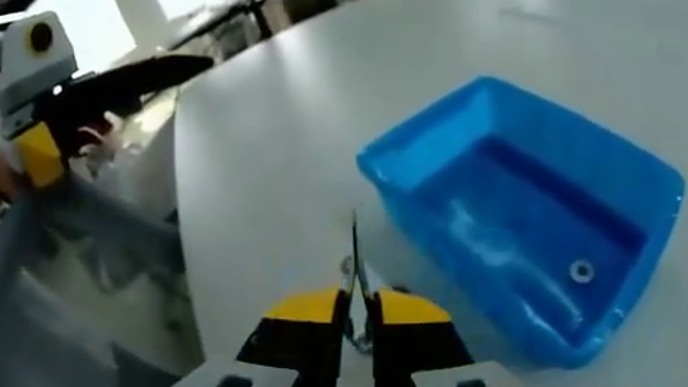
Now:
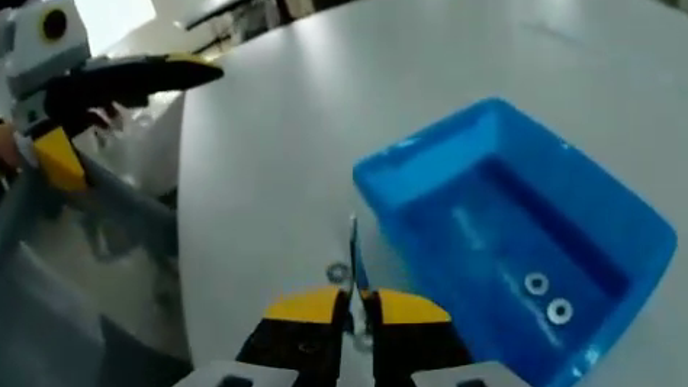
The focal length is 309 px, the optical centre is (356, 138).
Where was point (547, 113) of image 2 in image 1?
[536, 90]
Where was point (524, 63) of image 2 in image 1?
[507, 47]
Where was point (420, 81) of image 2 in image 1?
[407, 75]
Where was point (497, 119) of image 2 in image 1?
[489, 96]
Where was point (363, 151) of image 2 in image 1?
[363, 140]
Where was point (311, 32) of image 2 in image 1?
[292, 43]
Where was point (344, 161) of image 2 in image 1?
[344, 154]
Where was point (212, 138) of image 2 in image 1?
[206, 153]
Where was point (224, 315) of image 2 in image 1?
[238, 324]
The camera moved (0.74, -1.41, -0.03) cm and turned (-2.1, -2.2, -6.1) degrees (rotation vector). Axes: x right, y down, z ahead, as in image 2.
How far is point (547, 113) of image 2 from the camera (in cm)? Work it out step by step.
Same point in image 1: (536, 90)
Lens distortion: too large to triangulate
Depth ~ 26.4 cm
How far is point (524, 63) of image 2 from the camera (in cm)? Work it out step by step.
Same point in image 1: (507, 47)
Lens distortion: too large to triangulate
Depth ~ 34.8 cm
